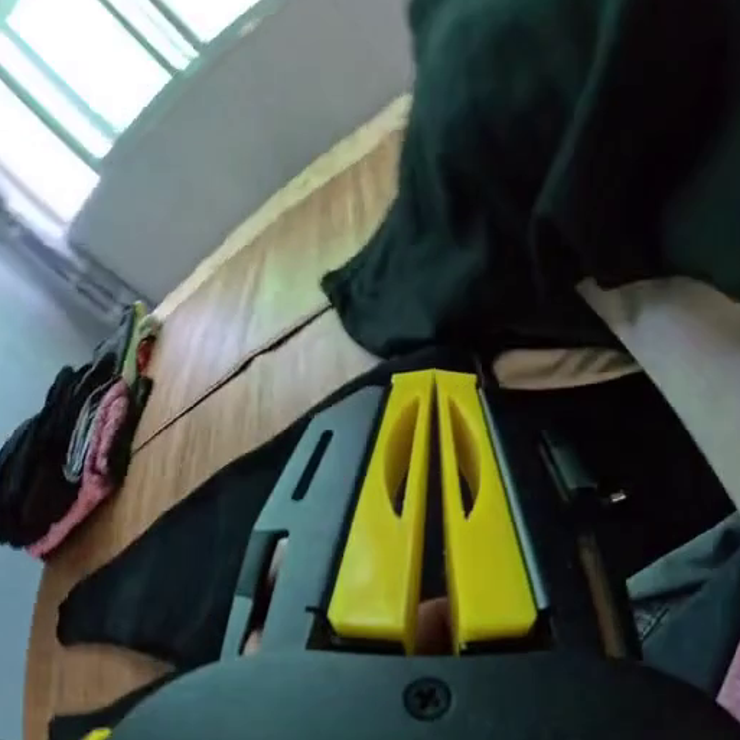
<question>Give the 3D distance separating the spot at pixel <384, 134> and the spot at pixel <280, 205>.</question>
<answer>15.3 in.</answer>
<question>Kindly provide the distance between the spot at pixel <633, 475> and the spot at pixel <152, 264>.</question>
<answer>97.1 in.</answer>
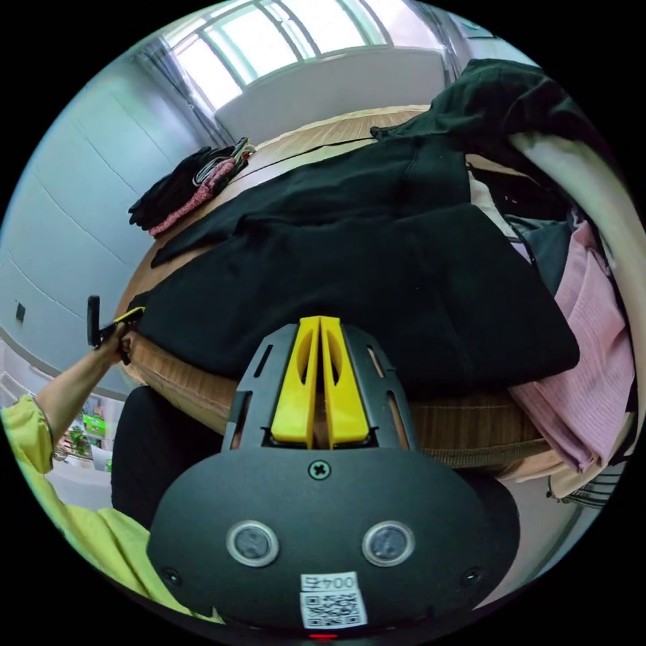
<question>Give the 3D distance separating the spot at pixel <245, 231> and the spot at pixel <183, 231>.</question>
<answer>19.0 in.</answer>
<question>Kindly provide the distance between the spot at pixel <178, 247> and the spot at pixel <432, 258>.</question>
<answer>26.2 in.</answer>
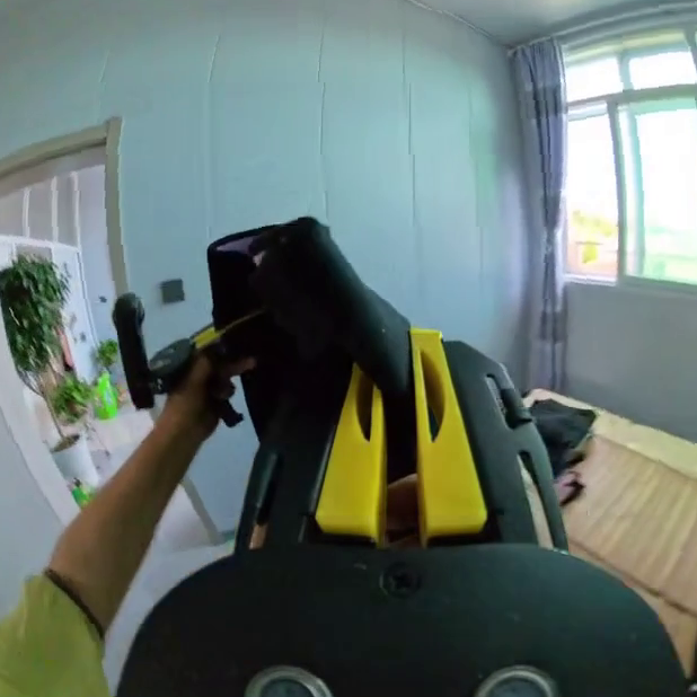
<question>Give the 3D distance separating the spot at pixel <428, 149> and the spot at pixel <244, 140>.</question>
<answer>42.1 in.</answer>
<question>Kindly provide the distance between the spot at pixel <644, 142> and the spot at pixel <572, 358>.</question>
<answer>69.5 in.</answer>
